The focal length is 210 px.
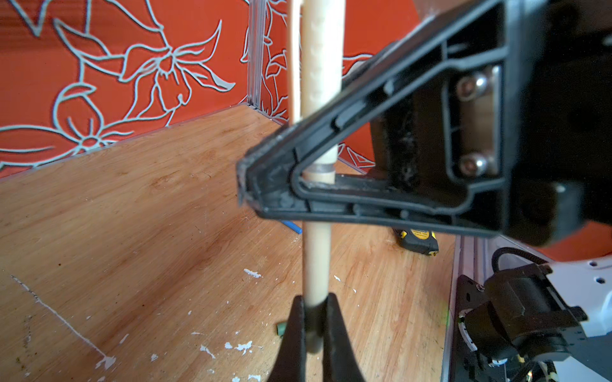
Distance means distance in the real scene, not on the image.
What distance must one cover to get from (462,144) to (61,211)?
1.725 feet

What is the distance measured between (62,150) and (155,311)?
0.395 metres

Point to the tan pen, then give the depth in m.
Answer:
(316, 261), 0.079 m

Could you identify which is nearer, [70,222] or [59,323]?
[59,323]

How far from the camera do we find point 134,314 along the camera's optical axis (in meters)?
0.271

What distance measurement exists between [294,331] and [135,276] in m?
0.339

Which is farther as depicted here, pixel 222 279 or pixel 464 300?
pixel 464 300

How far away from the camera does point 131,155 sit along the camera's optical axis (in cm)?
45.5

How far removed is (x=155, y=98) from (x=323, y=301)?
24.85 inches

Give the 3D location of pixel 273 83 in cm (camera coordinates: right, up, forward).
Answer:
(-12.7, 31.5, 72.7)

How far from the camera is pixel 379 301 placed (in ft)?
1.151

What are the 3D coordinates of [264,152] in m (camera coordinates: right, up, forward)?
(-0.014, 0.009, 0.064)

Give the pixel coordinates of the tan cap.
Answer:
[321,66]

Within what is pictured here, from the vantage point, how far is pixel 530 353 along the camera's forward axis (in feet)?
0.816

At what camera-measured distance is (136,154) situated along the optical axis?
1.509 ft

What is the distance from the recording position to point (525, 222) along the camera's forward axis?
6.5cm

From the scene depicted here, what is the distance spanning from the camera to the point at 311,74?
61mm

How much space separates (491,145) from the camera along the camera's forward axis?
62 millimetres

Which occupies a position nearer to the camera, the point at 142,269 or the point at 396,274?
the point at 142,269
